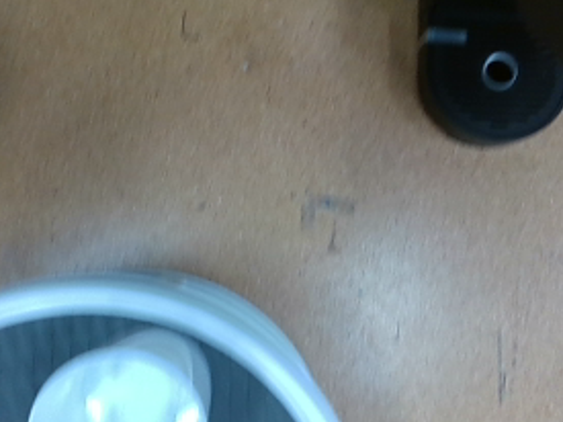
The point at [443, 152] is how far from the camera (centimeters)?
53.4 cm
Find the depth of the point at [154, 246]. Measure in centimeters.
51.6 cm
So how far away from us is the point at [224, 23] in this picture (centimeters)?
53.2 cm
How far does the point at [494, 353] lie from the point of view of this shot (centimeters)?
52.5 cm
